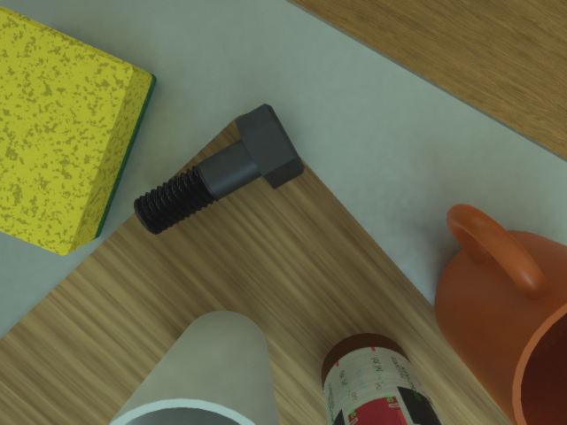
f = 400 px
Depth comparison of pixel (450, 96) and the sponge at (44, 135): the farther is pixel (450, 96).
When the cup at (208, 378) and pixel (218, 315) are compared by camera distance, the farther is pixel (218, 315).
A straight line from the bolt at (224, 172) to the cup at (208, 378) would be 0.084 meters long.
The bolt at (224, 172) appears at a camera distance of 0.178 meters.
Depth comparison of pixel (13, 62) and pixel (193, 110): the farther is pixel (193, 110).
